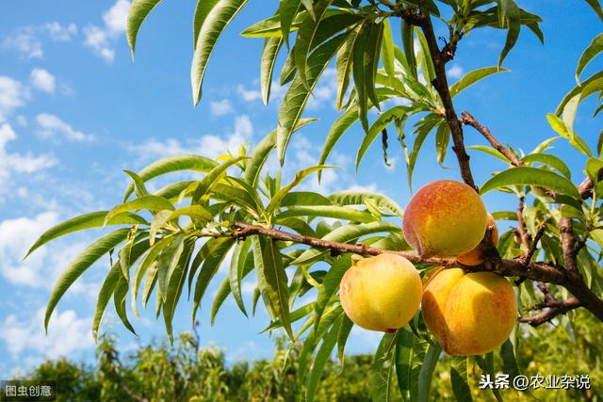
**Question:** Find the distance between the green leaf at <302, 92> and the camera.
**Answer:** 0.692 m

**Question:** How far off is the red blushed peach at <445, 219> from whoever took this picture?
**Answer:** 0.627 m

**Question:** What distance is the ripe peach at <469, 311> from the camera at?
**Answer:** 0.649 m

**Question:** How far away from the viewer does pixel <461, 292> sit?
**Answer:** 0.653 m

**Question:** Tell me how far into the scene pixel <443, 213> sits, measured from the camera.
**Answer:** 0.631 m

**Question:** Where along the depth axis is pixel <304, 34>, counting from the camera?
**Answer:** 0.650 m

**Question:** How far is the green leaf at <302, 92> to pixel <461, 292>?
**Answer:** 0.207 m

